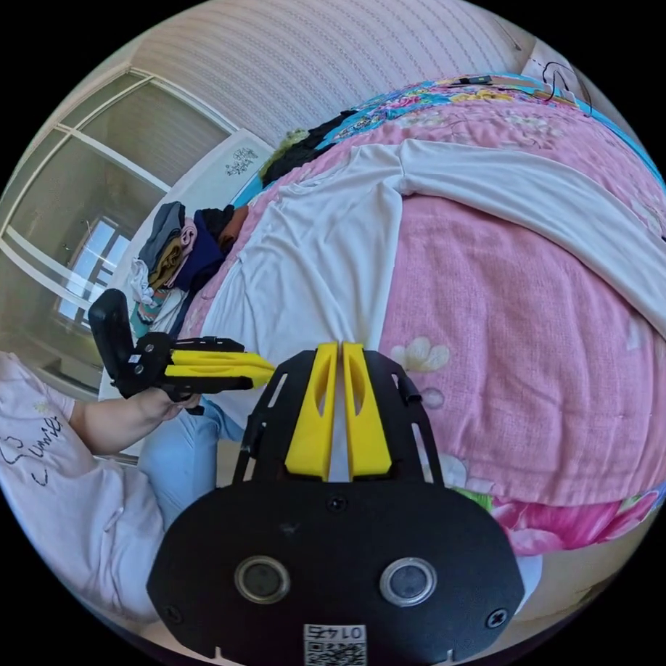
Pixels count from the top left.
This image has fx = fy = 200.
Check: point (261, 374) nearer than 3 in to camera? nope
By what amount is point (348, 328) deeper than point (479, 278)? By about 2.0 in.
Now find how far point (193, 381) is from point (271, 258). I'd say 10.0 in.
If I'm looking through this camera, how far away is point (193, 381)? Its depth is about 5.7 in.
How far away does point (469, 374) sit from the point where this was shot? Close to 4.2 in.
